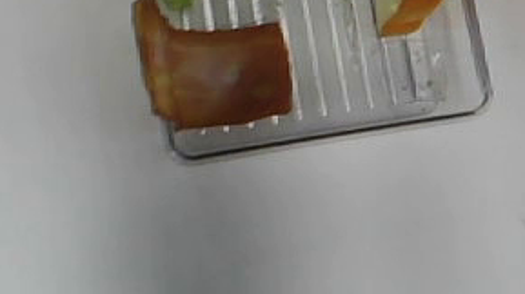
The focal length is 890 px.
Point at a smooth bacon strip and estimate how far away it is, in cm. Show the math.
Position in the image: (208, 77)
Edges: (141, 64), (286, 52)
Apparent span = sqrt((286 - 141)^2 + (64 - 52)^2) = 145 px
Physical span: about 6.3 cm
Depth = focal length * physical span / apparent span = 890 * 6.3 / 145 = 38.7 cm
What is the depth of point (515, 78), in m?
0.42
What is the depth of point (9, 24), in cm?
38.4
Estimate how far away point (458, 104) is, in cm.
41.4
